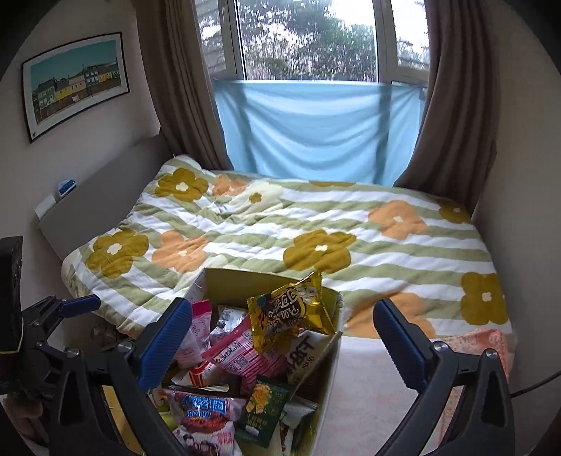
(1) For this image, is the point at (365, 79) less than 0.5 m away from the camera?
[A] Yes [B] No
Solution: B
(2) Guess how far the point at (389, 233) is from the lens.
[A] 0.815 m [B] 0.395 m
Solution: A
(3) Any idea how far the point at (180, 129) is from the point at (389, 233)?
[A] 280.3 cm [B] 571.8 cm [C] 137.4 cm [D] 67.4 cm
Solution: C
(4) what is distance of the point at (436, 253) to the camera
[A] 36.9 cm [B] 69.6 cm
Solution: B
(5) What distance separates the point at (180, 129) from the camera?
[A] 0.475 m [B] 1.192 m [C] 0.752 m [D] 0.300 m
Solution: B
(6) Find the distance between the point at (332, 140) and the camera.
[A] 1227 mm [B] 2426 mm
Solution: A
